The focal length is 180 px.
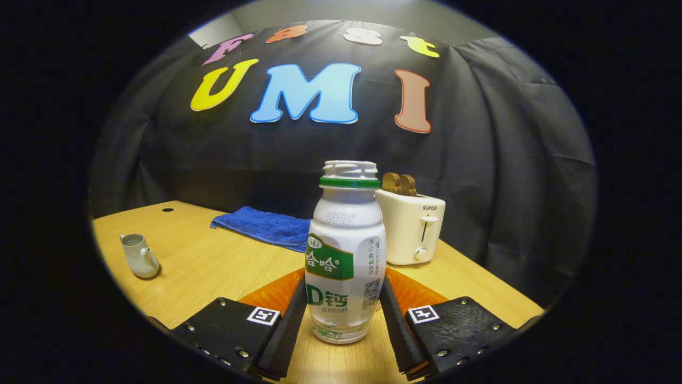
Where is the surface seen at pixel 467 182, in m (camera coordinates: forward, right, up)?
(0.484, 0.445, 0.057)

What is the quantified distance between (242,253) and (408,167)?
0.531 m

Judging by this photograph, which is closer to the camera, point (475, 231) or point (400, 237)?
point (400, 237)

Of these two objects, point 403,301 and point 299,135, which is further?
point 299,135

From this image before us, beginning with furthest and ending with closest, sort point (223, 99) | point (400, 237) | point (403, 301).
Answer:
point (223, 99), point (400, 237), point (403, 301)

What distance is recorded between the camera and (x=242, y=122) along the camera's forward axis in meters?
0.444

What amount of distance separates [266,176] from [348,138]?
0.282 m

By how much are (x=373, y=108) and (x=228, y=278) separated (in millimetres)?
607

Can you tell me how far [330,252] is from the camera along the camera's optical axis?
0.088 meters

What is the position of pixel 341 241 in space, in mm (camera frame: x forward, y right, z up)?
(87, 0, -27)

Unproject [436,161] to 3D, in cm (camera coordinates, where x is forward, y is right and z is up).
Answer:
(50.8, 32.3, 13.3)

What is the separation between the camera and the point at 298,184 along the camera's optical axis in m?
0.497

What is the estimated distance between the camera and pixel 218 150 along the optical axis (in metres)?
0.460

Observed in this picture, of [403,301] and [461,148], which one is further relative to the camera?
[461,148]

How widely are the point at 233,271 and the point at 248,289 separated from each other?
0.060m

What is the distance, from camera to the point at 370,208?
97mm

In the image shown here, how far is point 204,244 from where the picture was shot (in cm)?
28.4

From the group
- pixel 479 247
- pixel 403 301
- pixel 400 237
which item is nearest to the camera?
pixel 403 301

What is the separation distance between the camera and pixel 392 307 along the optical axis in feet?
0.252

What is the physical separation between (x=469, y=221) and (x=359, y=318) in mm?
602

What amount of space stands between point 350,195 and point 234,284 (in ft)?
0.834

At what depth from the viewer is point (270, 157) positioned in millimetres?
474

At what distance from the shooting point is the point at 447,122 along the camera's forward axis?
1.585ft
